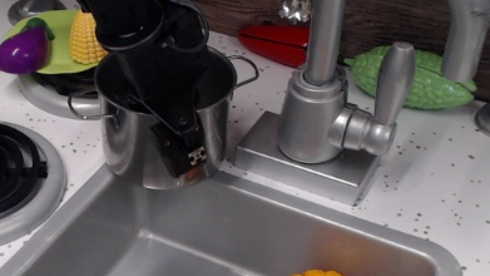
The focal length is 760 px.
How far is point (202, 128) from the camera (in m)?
0.46
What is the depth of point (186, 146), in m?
0.45
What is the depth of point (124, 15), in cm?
40.6
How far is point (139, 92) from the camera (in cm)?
44.7
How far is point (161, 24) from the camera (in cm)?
41.5
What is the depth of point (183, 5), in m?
0.42
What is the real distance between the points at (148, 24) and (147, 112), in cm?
10.1
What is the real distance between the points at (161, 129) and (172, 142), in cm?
1.0
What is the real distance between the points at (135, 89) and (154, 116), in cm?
5.9
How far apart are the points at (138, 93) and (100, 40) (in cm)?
4.5
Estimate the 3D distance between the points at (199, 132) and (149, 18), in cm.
8.0
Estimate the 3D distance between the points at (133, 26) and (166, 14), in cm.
2.2
